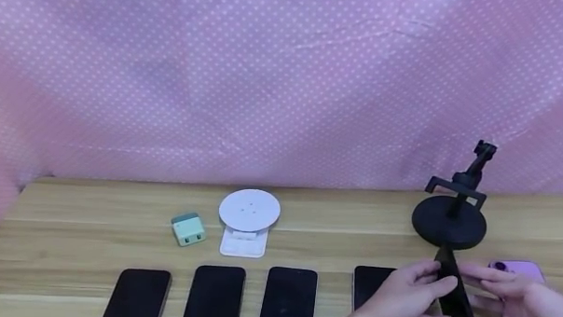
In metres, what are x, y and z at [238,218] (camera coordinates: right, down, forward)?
(-0.066, 0.103, 0.655)

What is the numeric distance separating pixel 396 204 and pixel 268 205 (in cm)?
22.1

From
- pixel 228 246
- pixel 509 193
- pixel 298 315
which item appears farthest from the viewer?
pixel 509 193

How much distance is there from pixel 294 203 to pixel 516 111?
363mm

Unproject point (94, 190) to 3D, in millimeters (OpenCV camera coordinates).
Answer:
(-314, 61, 732)

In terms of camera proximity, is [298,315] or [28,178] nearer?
[298,315]

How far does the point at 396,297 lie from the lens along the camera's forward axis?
46.3cm

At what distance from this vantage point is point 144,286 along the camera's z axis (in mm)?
560

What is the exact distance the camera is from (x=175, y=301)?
21.61 inches

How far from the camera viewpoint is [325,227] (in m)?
0.671

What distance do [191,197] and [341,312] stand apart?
320 millimetres

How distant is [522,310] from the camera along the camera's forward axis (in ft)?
1.622

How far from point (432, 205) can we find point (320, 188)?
186 millimetres

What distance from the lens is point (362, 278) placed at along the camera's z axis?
0.583 m

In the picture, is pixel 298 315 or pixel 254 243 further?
pixel 254 243

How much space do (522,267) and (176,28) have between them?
0.582 metres

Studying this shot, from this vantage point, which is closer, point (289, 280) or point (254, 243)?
point (289, 280)

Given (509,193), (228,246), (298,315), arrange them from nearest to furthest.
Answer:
(298,315)
(228,246)
(509,193)

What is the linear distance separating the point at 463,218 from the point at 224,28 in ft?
1.495

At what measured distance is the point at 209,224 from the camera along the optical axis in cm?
65.3

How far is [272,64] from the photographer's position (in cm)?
57.9

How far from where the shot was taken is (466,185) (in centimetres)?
54.7

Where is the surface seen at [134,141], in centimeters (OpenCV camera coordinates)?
(-22.3, -2.6, 67.1)
